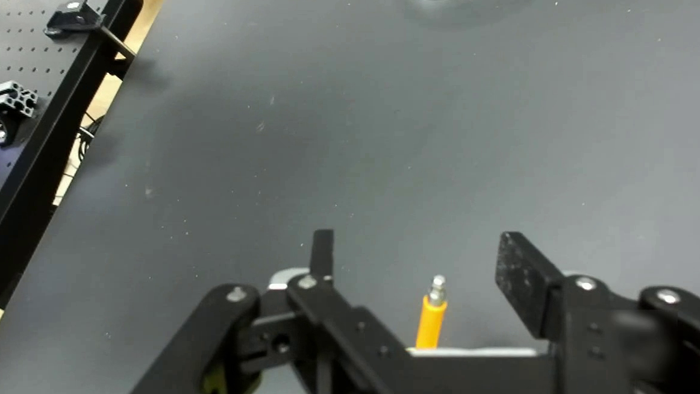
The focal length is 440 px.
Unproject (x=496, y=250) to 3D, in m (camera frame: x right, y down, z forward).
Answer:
(0.091, 0.034, 0.277)

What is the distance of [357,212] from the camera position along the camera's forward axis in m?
0.322

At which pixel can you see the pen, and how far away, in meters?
(432, 315), 0.156 meters

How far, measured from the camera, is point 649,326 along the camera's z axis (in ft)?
0.376

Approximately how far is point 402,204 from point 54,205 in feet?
1.395

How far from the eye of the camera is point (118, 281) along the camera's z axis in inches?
15.01

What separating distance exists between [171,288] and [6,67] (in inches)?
16.79

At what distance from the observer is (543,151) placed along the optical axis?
0.955 ft

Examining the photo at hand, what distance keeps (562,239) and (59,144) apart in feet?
1.709

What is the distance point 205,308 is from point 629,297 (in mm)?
232

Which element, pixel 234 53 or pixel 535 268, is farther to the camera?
pixel 234 53

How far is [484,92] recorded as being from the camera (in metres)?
0.324

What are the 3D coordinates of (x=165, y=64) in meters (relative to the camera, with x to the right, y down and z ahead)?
(-0.201, -0.144, 0.479)

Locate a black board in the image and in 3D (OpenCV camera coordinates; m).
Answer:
(4, 50), at (-0.457, -0.194, 0.577)

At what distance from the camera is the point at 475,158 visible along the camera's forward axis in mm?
306

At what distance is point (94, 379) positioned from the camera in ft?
1.148

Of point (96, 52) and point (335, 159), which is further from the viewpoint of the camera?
point (96, 52)

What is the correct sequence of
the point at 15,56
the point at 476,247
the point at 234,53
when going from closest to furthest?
the point at 476,247, the point at 234,53, the point at 15,56

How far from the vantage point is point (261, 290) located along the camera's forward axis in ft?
1.068
